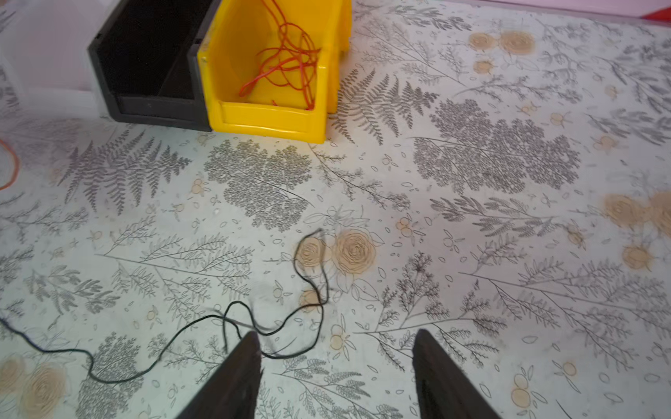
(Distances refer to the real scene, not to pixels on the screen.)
Kindly provide the distance between the spot at pixel x=372, y=391 and the spot at pixel x=88, y=291. Tell me briefly.
approx 276 mm

depth of the spot at pixel x=88, y=291
Answer in a sentence.
I'd say 257 mm.

If you measured straight from the spot at pixel x=276, y=47 to the spot at pixel x=119, y=379 with a ruler, what would you get? Tell me briefly.
Roughly 360 mm.

How much distance separates the camera from the spot at pixel x=25, y=222? Tell me briefly.
Estimated at 290 mm.

Is the spot at pixel x=603, y=248 more than 90 mm from where the picture was taken? Write 1 for yes and 0 for no.
1

Could you tell me how far apart the spot at pixel x=148, y=380 and the spot at pixel x=603, y=248 really are? Tell me briefly.
About 396 mm apart.

Next: the spot at pixel x=148, y=380 or the spot at pixel x=276, y=47, which is closer to the camera? Tell me briefly.
Looks like the spot at pixel x=148, y=380.

Estimate depth: the spot at pixel x=119, y=379. Answer in a sentence.
That's 230 mm.

